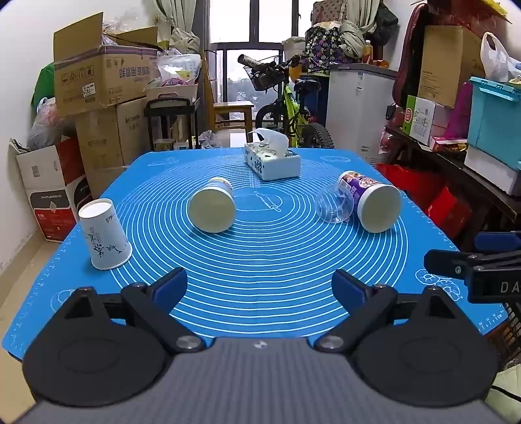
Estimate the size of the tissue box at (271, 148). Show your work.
True span ≈ 11.3 cm
Edges: (270, 129), (274, 180)
Apparent span = √((274 - 270)² + (180 - 129)²) = 51 px
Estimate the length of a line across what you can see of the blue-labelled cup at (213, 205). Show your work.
True span ≈ 6.8 cm
Edges: (187, 210), (234, 202)
Apparent span = √((234 - 187)² + (210 - 202)²) = 48 px
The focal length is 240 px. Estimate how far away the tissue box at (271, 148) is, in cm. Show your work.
Distance = focal length · true span / apparent span = 240 · 11.3 / 51 = 53.2 cm
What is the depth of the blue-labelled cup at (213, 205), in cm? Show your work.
Distance = focal length · true span / apparent span = 240 · 6.8 / 48 = 34.0 cm
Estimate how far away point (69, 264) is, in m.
0.270
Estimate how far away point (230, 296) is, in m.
0.255
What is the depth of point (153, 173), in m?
0.550
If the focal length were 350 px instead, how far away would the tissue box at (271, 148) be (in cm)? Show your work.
Distance = focal length · true span / apparent span = 350 · 11.3 / 51 = 77.5 cm
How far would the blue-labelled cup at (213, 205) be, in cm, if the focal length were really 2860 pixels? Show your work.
Distance = focal length · true span / apparent span = 2860 · 6.8 / 48 = 405.2 cm
